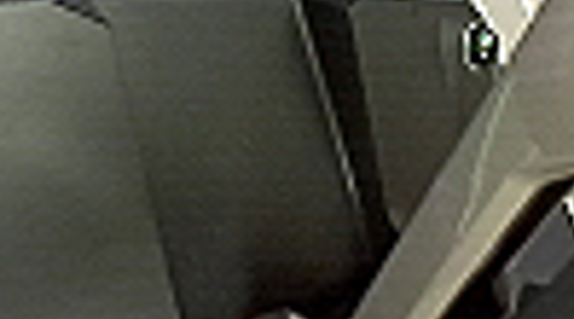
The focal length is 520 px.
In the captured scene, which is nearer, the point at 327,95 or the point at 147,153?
the point at 147,153

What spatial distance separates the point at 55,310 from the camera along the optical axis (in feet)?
0.891

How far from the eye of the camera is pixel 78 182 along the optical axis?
11.31 inches

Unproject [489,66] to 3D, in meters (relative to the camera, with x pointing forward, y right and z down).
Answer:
(0.515, 0.211, -0.097)

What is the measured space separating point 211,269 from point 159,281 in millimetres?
60

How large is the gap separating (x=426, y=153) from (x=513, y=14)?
673 mm

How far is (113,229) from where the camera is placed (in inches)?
11.54

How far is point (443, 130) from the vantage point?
51.0cm

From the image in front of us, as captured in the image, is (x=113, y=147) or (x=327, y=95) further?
(x=327, y=95)

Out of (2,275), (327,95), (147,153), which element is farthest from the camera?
(327,95)

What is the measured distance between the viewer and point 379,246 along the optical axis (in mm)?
443

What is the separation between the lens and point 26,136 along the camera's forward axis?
27.4cm

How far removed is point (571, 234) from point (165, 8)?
1.231 metres

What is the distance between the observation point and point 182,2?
390mm

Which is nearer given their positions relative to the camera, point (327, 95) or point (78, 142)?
point (78, 142)

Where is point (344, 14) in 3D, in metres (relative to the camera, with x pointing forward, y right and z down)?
(0.415, 0.047, -0.118)

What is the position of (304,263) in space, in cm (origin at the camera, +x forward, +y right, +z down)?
(40.1, 1.4, 7.9)

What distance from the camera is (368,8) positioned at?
42.5cm

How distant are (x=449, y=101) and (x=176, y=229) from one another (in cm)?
30.7

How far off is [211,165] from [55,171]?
11.6 centimetres

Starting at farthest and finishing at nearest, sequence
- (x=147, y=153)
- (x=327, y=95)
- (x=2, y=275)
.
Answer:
1. (x=327, y=95)
2. (x=147, y=153)
3. (x=2, y=275)

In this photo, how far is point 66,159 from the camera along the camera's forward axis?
0.285 m

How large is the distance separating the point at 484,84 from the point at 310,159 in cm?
22.7
